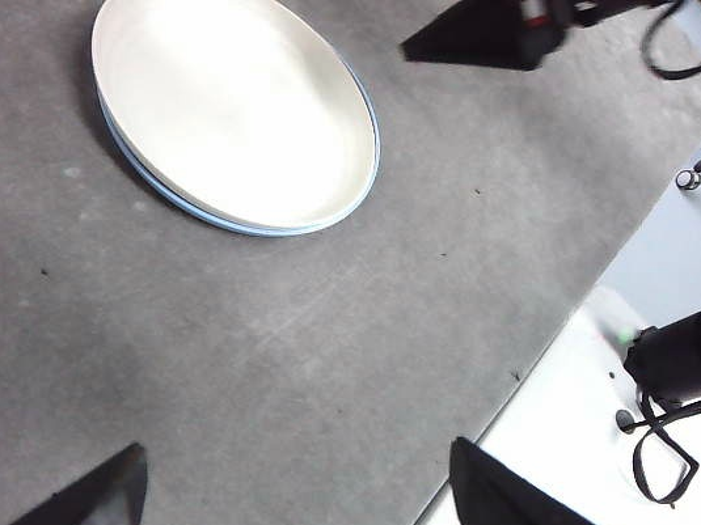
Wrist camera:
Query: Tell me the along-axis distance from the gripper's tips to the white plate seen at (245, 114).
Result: 0.350 meters
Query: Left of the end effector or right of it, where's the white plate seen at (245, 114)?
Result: Left
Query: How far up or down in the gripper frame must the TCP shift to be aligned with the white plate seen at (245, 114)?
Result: Up 0.056 meters
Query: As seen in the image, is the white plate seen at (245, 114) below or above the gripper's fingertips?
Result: Above
